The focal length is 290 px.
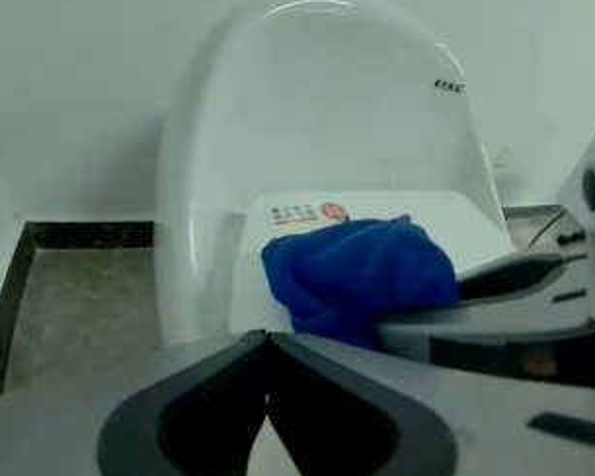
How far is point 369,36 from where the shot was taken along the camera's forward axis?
0.247m

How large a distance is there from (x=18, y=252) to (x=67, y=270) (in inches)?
4.72

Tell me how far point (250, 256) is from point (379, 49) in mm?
241

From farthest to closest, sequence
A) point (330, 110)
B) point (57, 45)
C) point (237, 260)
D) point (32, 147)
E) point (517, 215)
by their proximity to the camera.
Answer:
point (517, 215) > point (32, 147) > point (57, 45) > point (330, 110) > point (237, 260)

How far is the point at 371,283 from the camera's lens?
0.457 ft

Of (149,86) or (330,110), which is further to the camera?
(149,86)

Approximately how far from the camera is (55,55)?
0.323m

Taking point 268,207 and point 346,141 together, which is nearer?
point 268,207

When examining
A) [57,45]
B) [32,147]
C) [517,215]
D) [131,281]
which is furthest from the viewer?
[517,215]

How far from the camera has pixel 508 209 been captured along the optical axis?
4.506ft

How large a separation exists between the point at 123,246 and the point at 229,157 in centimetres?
59.7

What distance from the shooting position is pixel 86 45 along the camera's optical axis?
33.5 cm

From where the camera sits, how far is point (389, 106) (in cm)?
30.1

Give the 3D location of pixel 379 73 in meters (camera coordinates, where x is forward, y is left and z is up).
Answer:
(0.275, -0.089, 0.169)

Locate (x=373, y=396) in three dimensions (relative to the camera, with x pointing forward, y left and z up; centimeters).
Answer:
(7.0, -1.9, -3.9)

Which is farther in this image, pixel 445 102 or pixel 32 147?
pixel 32 147

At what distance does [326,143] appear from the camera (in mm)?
280

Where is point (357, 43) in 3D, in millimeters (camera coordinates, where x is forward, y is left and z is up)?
(245, -63, 184)

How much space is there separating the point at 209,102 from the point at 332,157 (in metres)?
0.141

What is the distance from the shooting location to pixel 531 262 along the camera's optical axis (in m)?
0.127

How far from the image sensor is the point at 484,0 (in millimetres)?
505

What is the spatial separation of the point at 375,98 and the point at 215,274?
0.783 feet

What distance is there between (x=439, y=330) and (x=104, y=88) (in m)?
0.560
